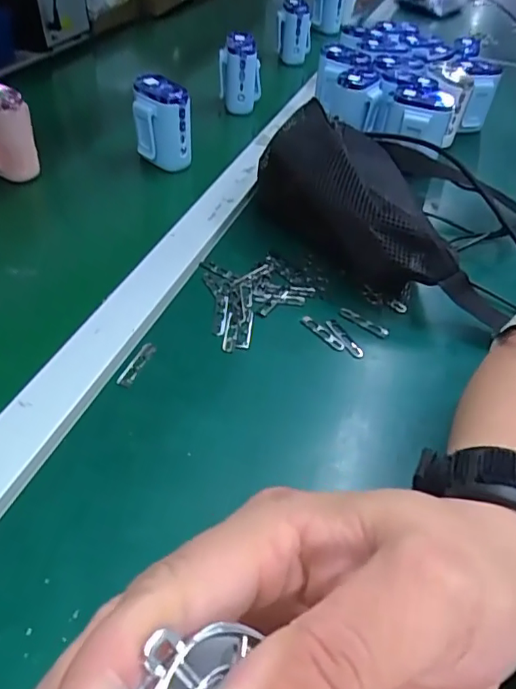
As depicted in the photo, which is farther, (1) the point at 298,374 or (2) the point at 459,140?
(2) the point at 459,140

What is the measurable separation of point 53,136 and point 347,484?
76.5cm

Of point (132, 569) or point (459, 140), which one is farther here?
point (459, 140)

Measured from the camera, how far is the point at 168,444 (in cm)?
34.0

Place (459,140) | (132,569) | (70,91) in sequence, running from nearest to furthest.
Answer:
(132,569)
(459,140)
(70,91)

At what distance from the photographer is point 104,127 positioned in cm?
94.8

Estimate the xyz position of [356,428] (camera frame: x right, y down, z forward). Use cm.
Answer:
(6.6, 5.6, 35.9)

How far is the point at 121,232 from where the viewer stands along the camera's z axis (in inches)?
26.03

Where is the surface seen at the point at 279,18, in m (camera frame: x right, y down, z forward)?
(0.035, -0.533, 0.874)

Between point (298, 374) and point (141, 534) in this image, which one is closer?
point (141, 534)

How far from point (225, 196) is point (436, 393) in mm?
296

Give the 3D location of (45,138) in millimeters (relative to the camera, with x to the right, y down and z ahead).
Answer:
(-333, -324, 839)

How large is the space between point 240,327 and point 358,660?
32.6cm

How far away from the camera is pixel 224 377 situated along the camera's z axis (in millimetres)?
387

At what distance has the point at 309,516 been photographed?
5.55 inches

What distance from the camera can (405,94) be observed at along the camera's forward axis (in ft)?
1.945

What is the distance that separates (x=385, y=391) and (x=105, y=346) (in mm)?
205

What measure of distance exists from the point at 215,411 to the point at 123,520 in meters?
0.093

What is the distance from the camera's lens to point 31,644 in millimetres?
252

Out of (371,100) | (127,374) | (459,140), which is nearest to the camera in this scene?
(127,374)

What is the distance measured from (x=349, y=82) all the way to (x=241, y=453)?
472 millimetres

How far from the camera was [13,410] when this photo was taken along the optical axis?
34.5 centimetres

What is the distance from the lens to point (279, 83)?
37.36 inches
